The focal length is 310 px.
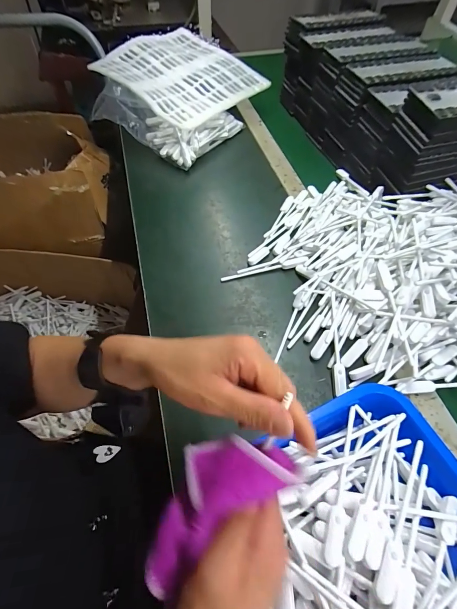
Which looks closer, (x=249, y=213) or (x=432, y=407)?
(x=432, y=407)

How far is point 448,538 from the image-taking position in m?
0.28

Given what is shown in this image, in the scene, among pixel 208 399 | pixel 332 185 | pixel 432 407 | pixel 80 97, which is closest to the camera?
pixel 208 399

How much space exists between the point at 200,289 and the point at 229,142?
0.41m

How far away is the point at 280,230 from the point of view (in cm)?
53.3

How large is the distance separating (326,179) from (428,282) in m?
0.35

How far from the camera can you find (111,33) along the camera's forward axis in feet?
3.42

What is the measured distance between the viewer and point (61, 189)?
69.6 cm

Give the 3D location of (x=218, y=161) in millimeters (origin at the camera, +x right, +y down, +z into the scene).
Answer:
(-22, -309, 664)

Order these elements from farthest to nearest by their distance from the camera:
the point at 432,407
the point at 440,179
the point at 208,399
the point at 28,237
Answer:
the point at 28,237 > the point at 440,179 > the point at 432,407 > the point at 208,399

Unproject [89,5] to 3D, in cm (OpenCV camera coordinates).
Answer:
(-47.6, -102.3, 105.5)

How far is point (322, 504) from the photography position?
0.29m

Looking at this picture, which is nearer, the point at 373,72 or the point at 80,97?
the point at 373,72

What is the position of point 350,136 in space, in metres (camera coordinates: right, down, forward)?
(0.233, -0.320, 0.589)

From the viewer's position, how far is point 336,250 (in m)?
0.49

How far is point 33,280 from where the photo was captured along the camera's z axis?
32.69 inches

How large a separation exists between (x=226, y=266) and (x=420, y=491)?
0.37m

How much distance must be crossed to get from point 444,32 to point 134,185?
1344 mm

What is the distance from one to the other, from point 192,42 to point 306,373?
2.752 ft

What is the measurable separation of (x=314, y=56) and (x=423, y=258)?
0.49m

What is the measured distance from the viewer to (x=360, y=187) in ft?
1.87

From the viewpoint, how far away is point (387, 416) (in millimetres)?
338

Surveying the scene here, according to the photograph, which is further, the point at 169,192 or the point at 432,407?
the point at 169,192
